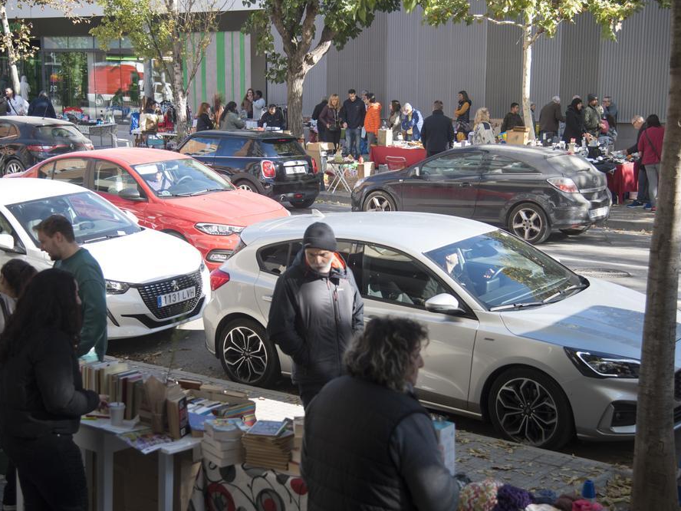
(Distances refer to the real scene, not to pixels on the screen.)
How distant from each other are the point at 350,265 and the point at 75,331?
3.59 metres

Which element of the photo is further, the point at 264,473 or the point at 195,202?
the point at 195,202

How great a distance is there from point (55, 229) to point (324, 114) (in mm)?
21560

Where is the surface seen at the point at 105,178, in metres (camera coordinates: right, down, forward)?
(-3.37, -1.10, 13.27)

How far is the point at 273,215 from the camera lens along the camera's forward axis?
1302 cm

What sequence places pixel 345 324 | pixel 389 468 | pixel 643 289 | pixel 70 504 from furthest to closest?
pixel 643 289
pixel 345 324
pixel 70 504
pixel 389 468

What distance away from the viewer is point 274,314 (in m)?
5.56

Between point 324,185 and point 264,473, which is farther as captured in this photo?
point 324,185

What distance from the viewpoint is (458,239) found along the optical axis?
778cm

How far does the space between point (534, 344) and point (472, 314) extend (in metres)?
0.56

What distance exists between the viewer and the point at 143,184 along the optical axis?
42.4ft

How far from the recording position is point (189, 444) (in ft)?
16.1

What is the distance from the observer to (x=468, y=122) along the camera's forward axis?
2851 centimetres

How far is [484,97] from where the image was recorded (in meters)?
30.4

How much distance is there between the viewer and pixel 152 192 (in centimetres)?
1286

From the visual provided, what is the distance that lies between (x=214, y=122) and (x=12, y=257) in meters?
18.5

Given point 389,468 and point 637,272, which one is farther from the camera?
point 637,272

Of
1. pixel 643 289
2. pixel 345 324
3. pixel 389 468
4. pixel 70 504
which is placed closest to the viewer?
pixel 389 468

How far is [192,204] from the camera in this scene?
41.6 ft

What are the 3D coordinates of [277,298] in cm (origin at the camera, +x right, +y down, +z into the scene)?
(-38, 26, 561)

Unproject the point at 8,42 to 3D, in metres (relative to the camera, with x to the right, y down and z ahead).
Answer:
(-11.07, -7.10, 30.89)

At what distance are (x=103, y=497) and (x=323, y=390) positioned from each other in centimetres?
222

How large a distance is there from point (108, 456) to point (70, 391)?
881 millimetres
